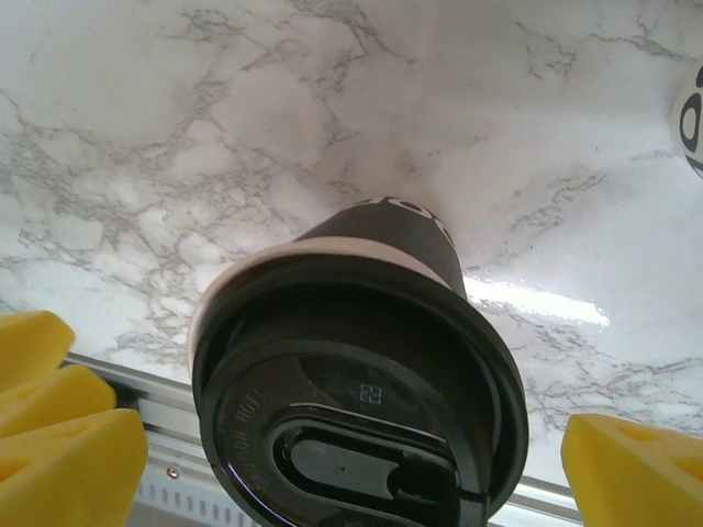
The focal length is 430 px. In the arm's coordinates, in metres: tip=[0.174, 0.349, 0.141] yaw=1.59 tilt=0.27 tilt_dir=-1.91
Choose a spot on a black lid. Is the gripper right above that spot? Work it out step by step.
Black lid: at (363, 406)
Going straight down, the gripper lands at: (363, 405)
Offset right in the image ≈ 0.000 m
Offset up in the image ≈ -0.001 m
Image right, in the arm's axes = (cos(yaw), sin(yaw)) = (cos(1.59), sin(1.59)) = (-0.019, 1.000)
Image up, in the arm's axes = (-sin(yaw), cos(yaw)) = (-1.000, -0.019)
Move = offset right * image right + offset up * image up = 0.000 * (-0.019, 1.000) + (-0.001) * (-1.000, -0.019) = (0.001, 0.000) m
Goal = tip + move = (0.174, 0.349) + (0.001, 0.000) = (0.175, 0.349) m
Distance to move = sqrt(0.001^2 + 0.000^2) = 0.001 m
Lined up (within 0.02 m)? 0.001 < 0.02, so yes
